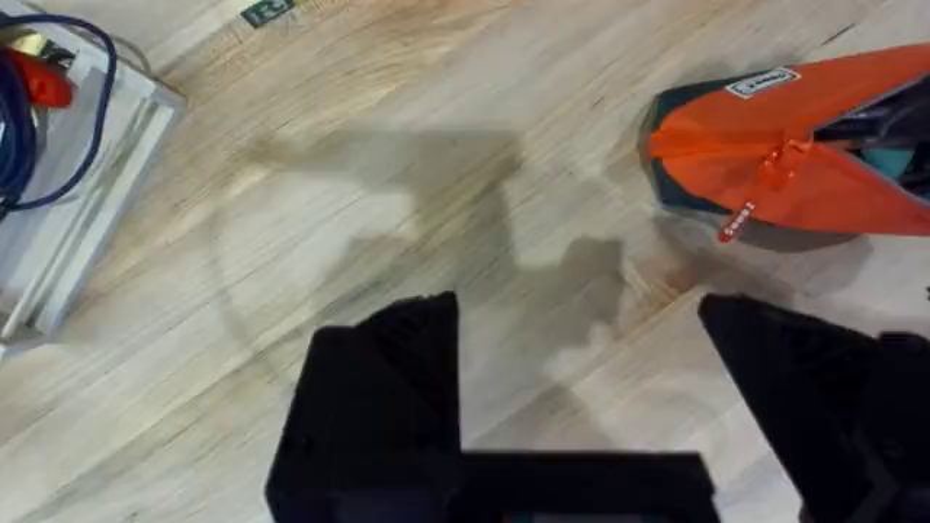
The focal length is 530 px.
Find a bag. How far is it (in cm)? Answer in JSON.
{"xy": [789, 146], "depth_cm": 27.3}
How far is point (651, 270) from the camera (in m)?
0.372
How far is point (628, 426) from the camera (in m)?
0.381
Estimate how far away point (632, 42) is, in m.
0.356
